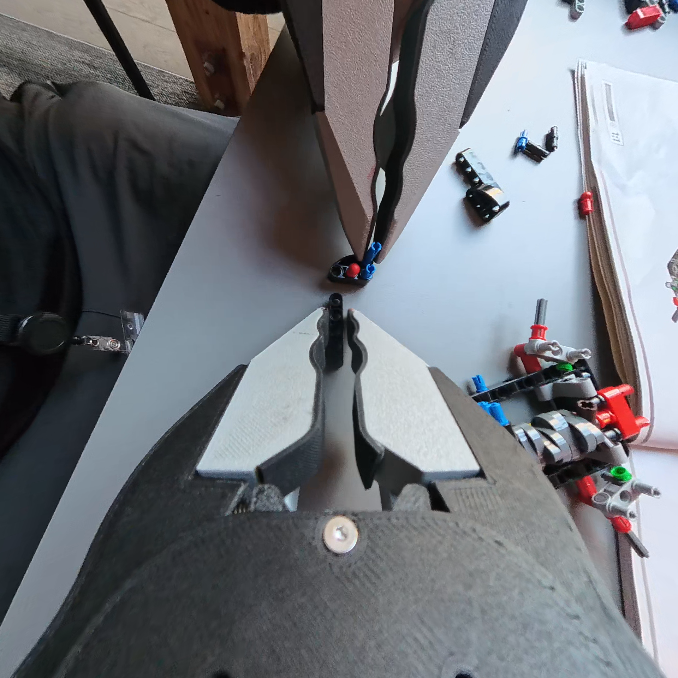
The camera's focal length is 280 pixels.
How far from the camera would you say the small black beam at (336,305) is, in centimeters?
Maybe 14.9 cm.
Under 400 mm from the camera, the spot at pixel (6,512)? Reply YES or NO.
YES
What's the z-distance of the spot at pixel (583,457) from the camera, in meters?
Roughly 0.145 m from the viewpoint.
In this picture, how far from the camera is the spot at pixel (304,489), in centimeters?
13.7 cm.
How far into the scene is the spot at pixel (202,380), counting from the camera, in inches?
Depth: 5.6 in.
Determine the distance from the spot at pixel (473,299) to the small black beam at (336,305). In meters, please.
They're about 0.081 m apart.
